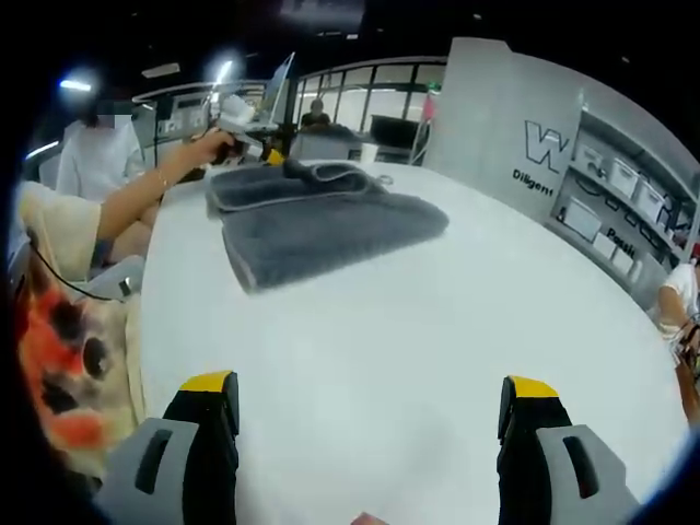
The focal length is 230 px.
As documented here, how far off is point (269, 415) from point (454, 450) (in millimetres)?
118

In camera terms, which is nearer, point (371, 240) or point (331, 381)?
point (331, 381)

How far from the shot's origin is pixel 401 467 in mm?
98

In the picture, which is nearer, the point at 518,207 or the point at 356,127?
the point at 518,207

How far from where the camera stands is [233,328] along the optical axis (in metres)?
0.16

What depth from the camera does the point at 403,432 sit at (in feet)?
0.38

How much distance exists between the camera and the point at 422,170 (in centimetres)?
106.2

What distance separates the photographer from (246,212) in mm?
303

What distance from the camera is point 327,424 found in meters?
0.12

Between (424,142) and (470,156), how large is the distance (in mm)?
580

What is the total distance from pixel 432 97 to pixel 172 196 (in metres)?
2.93

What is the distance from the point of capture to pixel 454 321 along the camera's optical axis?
0.21 meters

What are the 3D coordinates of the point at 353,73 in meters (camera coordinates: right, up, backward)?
(-0.172, 4.269, -3.596)

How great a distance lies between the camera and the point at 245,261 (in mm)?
210

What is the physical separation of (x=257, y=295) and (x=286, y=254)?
65 millimetres

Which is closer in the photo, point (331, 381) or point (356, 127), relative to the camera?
point (331, 381)

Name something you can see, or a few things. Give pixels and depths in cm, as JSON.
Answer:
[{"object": "white table", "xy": [416, 328], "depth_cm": 19.3}]

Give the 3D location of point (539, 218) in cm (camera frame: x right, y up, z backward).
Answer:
(194.1, 59.3, -192.6)
